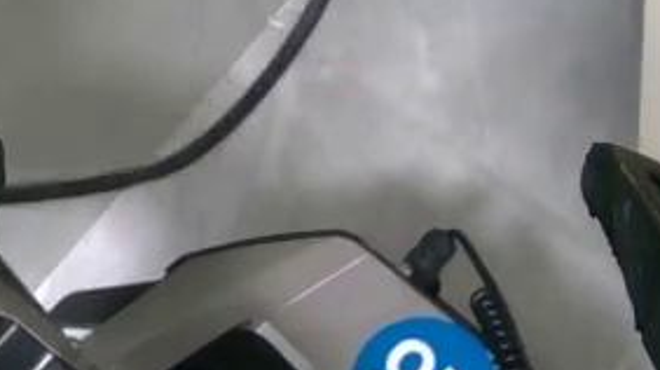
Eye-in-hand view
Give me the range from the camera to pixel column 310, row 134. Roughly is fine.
898 mm
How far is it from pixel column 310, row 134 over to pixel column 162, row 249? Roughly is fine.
242 mm
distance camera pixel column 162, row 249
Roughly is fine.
950 mm
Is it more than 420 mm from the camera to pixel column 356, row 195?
yep
